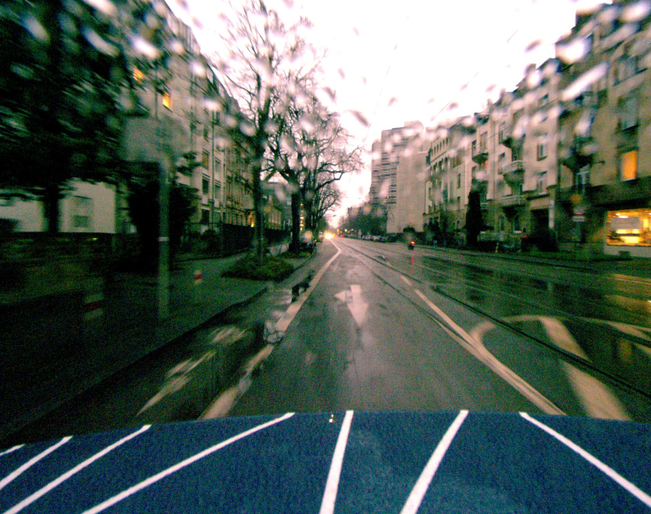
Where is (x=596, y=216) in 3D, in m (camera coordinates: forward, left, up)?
(23.51, -20.20, 2.96)

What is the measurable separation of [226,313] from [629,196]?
26.4 m

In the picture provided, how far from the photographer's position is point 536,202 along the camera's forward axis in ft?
99.7

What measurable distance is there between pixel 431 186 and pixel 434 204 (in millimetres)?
4986

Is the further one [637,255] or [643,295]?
[637,255]

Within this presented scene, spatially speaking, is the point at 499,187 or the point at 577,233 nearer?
the point at 577,233

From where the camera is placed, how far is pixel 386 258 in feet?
72.1

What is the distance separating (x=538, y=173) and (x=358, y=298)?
30.4 metres

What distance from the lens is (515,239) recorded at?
111 feet

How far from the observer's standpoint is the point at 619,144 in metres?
21.4

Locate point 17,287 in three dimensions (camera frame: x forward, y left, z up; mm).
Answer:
(7118, 5953, -582)

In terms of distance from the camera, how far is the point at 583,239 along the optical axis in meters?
24.6

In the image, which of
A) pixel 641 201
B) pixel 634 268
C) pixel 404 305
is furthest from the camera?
pixel 641 201

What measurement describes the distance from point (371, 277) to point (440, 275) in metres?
2.71

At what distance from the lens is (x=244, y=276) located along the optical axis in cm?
1216

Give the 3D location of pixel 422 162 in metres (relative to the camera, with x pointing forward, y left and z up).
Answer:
(72.45, -21.69, 20.90)

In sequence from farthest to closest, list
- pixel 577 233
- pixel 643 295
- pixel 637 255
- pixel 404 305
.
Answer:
pixel 577 233 → pixel 637 255 → pixel 643 295 → pixel 404 305

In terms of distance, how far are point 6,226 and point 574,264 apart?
81.4 feet

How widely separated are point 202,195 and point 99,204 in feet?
41.2

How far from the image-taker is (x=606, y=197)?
22.6 m

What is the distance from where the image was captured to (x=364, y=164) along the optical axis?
37.5m

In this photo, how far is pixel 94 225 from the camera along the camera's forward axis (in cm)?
2144

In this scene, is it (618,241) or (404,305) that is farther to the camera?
(618,241)
